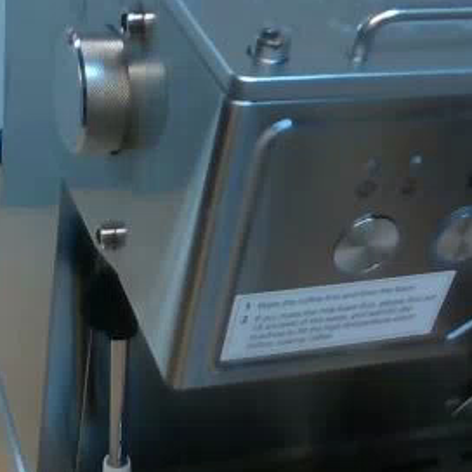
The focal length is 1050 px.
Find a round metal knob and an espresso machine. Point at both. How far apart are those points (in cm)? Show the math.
Round metal knob: at (91, 66), depth ≈ 31.5 cm
Espresso machine: at (321, 193), depth ≈ 26.9 cm
Offset in the image plane ≈ 7.6 cm
Depth offset = 31.5 - 26.9 = 4.6 cm
Straight-line distance = √(offset in the image plane² + depth offset²) = √(7.6² + 4.6²) = 8.9 cm
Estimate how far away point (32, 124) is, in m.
0.435
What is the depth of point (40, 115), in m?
0.420
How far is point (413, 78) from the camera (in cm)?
25.4
